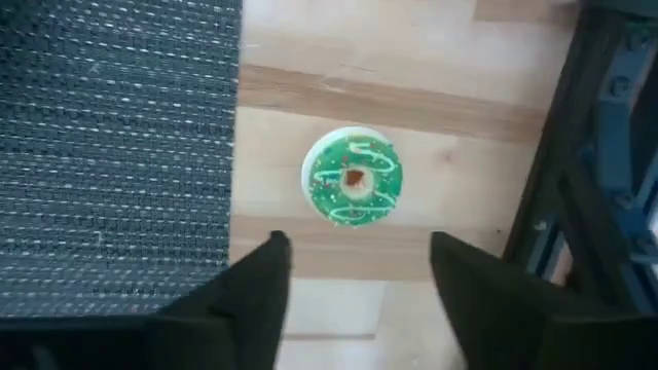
In image terms, is the black frame rail @ x=590, y=154 left of the end effector?
No
Compute the depth of the black frame rail @ x=590, y=154 in camera coordinates.
0.161 m
Please estimate how far the small green donut @ x=354, y=189 lies ahead of the gripper tips along its pointing axis.
0.055 m
vertical distance from gripper axis to the black frame rail @ x=590, y=154 (end-effector frame)?
Up by 0.014 m
